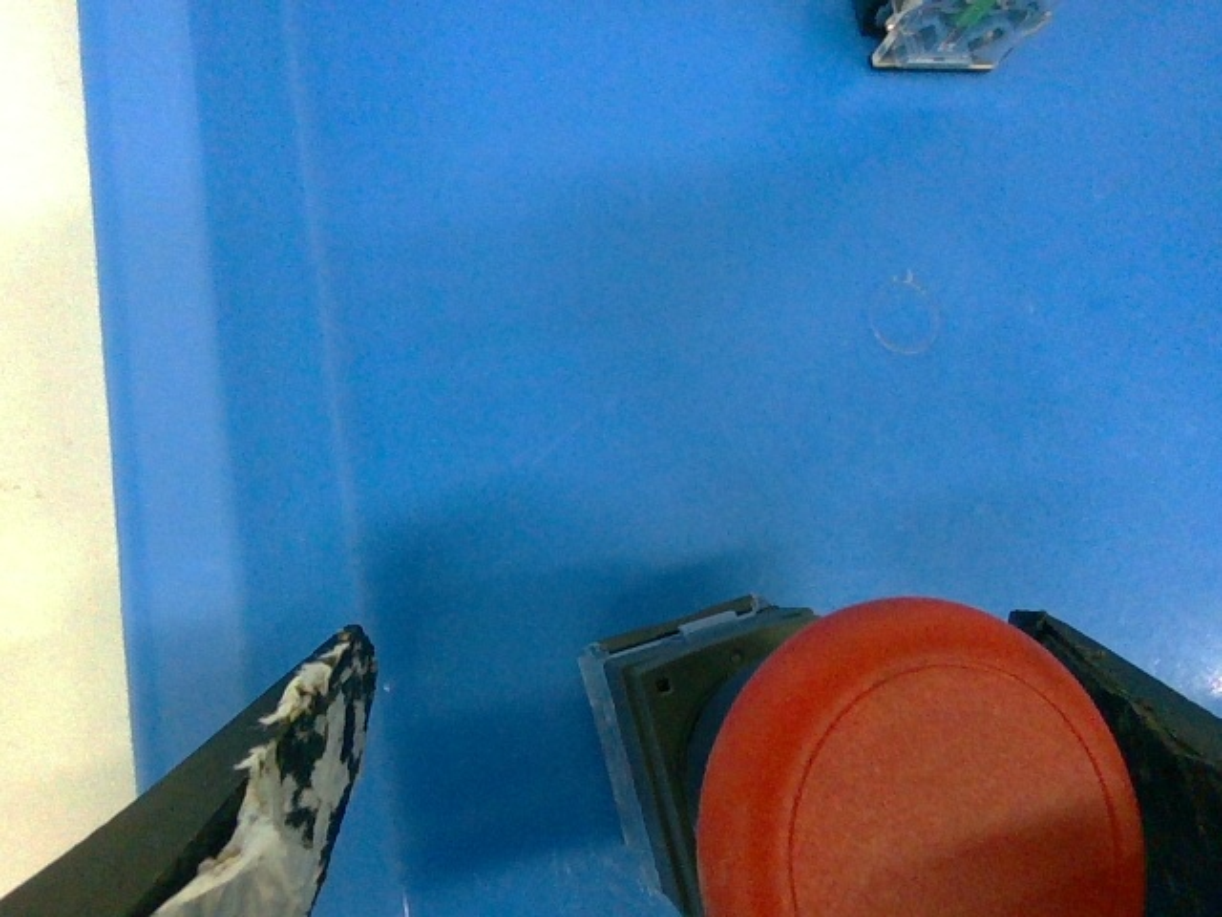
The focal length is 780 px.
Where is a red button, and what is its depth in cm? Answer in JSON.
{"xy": [913, 765], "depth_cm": 6.2}
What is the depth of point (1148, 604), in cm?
14.8
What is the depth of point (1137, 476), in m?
0.154
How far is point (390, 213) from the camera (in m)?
0.132
